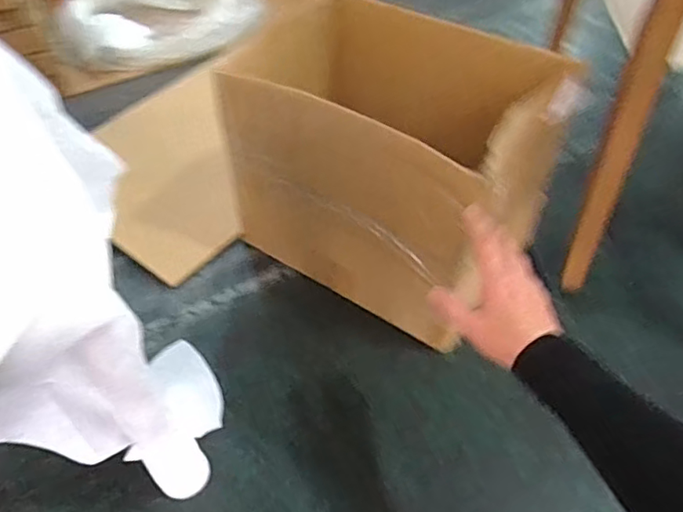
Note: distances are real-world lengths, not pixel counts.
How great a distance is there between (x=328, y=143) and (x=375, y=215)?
0.120 metres

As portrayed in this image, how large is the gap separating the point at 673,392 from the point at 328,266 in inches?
21.74

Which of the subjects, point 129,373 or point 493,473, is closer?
point 129,373

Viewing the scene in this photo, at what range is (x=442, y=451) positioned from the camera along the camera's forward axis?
0.804 meters

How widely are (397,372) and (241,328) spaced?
0.261m

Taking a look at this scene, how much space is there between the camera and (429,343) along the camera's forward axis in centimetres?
88.8

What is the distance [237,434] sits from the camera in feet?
2.664

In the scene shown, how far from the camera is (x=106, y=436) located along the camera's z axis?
0.635 meters

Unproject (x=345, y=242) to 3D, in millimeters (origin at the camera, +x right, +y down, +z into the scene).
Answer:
(2, -20, 890)

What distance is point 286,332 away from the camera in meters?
0.919

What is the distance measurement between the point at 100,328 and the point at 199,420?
0.983ft

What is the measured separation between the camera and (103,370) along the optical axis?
52.1cm

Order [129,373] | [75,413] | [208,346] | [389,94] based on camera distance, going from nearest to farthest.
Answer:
[129,373] → [75,413] → [208,346] → [389,94]

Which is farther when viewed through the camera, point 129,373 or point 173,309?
point 173,309

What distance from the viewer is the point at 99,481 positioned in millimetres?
754

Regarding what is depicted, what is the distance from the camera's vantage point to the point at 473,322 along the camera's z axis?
1.785 feet

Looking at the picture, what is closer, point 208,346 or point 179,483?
point 179,483

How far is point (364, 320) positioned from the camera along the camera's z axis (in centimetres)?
93.3

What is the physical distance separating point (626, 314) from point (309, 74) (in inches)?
28.29

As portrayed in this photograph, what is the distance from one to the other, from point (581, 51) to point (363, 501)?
1051 millimetres

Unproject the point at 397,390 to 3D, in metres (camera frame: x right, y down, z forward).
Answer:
(0.081, 0.203, 0.864)

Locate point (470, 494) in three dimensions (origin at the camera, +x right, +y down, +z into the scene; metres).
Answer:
(0.168, 0.318, 0.766)

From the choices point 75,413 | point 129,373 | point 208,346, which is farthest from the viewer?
point 208,346
